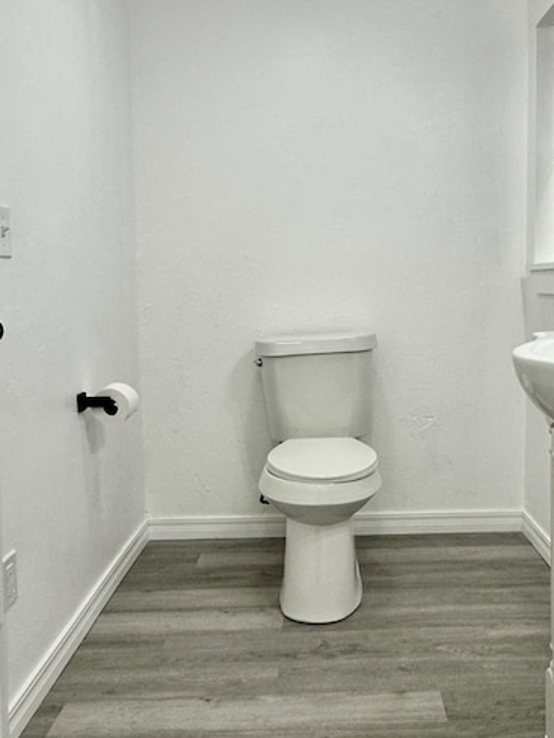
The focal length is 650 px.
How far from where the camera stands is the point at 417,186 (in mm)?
2359

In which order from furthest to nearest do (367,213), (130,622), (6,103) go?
(367,213)
(130,622)
(6,103)

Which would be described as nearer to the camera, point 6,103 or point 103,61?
point 6,103

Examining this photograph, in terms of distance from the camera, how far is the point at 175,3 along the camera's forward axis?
2349mm

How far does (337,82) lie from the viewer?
2.33 m

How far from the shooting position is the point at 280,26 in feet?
7.62

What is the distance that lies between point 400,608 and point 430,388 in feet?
2.75

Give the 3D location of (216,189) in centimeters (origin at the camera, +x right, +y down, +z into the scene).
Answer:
(-22, -68, 244)

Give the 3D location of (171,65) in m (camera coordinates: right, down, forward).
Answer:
(-0.38, -1.12, 2.38)

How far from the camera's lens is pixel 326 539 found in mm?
1926

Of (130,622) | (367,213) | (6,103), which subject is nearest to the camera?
(6,103)

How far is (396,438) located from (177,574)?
0.91m

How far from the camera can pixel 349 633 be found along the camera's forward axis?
6.09 ft

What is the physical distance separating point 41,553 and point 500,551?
59.5 inches

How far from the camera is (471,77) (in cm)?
229

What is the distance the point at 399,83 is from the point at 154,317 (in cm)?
127

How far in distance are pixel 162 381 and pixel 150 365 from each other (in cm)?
7

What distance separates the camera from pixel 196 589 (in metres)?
2.20

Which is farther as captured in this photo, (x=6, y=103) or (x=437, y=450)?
(x=437, y=450)

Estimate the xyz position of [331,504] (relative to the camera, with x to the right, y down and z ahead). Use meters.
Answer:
(0.16, 0.37, 1.83)

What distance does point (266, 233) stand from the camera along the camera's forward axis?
244cm

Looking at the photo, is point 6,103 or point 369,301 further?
point 369,301

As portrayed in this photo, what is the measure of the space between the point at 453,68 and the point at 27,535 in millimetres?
2044
